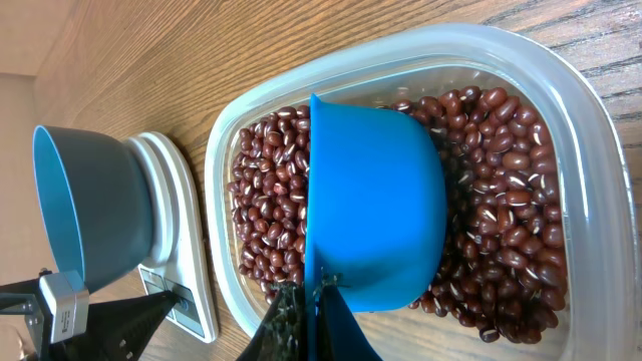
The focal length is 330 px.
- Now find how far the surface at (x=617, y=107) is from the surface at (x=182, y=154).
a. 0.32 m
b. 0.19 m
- a
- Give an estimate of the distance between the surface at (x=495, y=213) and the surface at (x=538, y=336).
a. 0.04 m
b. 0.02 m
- a
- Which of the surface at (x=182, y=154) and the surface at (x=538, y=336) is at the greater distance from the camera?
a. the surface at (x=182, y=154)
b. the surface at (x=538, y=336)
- a
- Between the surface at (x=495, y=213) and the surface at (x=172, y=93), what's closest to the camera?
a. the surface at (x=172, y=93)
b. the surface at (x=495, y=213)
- b
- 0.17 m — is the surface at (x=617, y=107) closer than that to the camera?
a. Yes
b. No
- a
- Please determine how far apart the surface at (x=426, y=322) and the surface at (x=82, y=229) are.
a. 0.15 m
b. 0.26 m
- b
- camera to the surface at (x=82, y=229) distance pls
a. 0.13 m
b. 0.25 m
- b
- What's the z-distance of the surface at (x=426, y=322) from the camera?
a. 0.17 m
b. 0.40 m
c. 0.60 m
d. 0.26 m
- a
